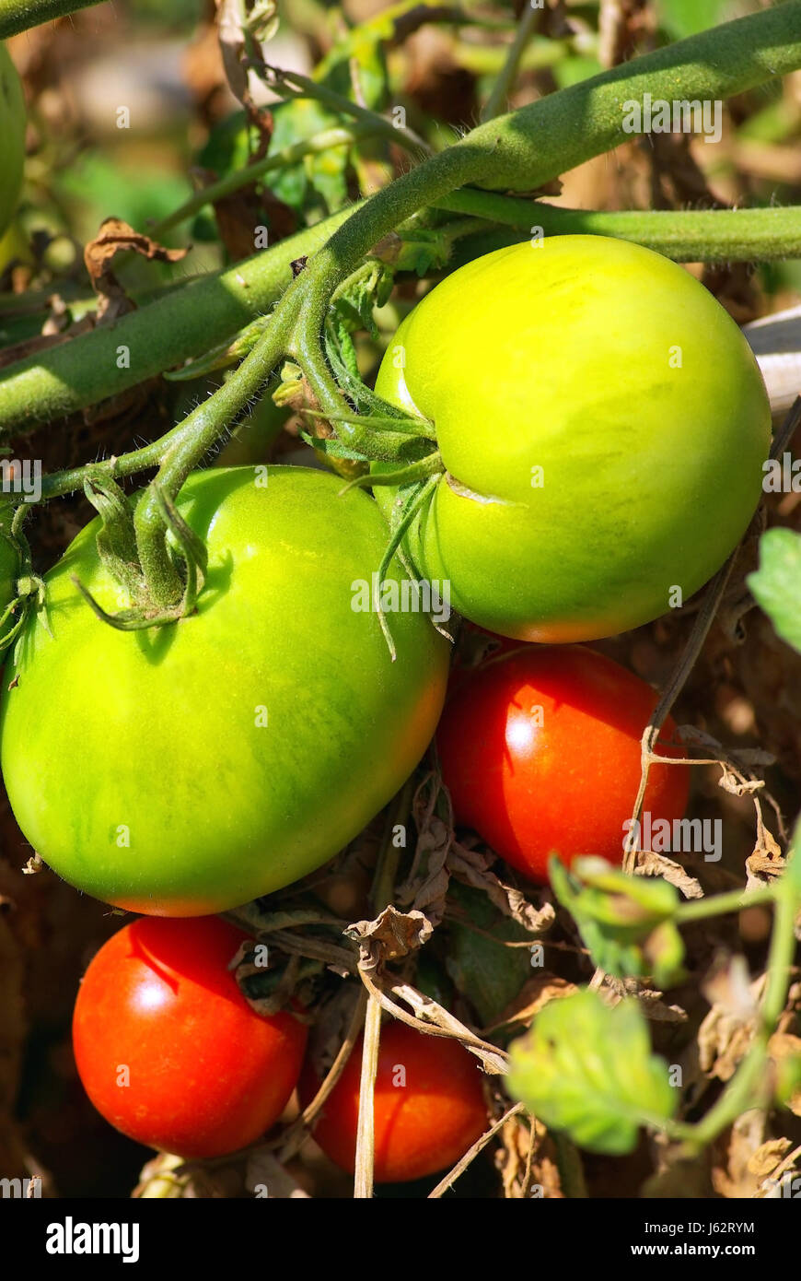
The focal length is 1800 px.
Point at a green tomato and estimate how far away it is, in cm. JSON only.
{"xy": [580, 436], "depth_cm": 31.1}
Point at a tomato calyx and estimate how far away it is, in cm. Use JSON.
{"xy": [131, 562], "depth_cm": 33.2}
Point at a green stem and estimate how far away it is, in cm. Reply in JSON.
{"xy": [193, 452], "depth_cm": 32.8}
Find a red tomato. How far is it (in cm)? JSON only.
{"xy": [554, 756], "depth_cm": 35.7}
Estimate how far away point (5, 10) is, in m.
0.322
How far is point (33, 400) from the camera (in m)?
0.382
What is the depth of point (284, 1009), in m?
0.374
